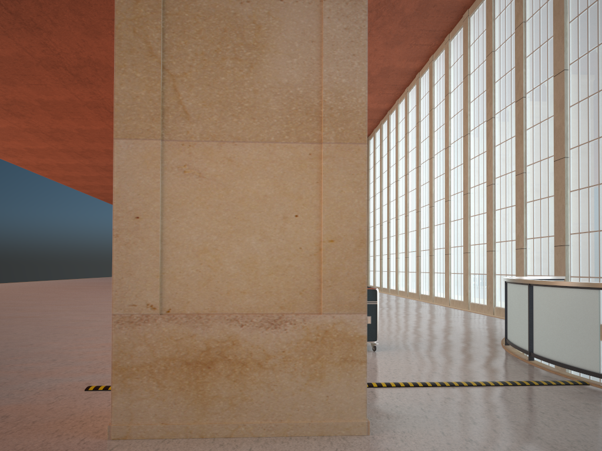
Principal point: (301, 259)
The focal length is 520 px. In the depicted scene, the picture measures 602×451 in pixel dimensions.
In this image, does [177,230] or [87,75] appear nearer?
[177,230]

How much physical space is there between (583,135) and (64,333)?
64.1ft

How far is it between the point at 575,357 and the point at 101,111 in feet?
167

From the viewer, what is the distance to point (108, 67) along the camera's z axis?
3991 centimetres

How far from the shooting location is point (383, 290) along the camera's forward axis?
5269 centimetres

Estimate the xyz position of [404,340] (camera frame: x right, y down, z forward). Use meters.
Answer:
(2.87, 2.25, 14.40)

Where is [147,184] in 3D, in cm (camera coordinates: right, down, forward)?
(-181, -89, 615)

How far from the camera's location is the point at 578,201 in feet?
65.6

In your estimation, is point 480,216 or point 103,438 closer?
point 103,438

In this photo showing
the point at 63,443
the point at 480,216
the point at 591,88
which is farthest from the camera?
the point at 480,216

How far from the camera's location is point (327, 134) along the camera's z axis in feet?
20.7

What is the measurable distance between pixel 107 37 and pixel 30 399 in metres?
32.8

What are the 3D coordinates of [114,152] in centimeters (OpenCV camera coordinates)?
(-220, -126, 613)

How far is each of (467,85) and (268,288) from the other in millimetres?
28621

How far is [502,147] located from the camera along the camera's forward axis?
2639cm

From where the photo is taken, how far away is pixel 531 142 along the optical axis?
23581 millimetres

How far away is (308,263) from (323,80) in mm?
2222

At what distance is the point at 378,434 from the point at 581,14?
2029 centimetres

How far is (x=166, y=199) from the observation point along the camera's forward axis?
6185 millimetres

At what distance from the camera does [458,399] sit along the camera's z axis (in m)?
7.96

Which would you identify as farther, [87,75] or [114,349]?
[87,75]

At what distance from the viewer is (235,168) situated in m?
6.25

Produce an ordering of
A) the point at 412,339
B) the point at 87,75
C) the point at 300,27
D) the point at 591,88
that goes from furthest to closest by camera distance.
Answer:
the point at 87,75, the point at 591,88, the point at 412,339, the point at 300,27
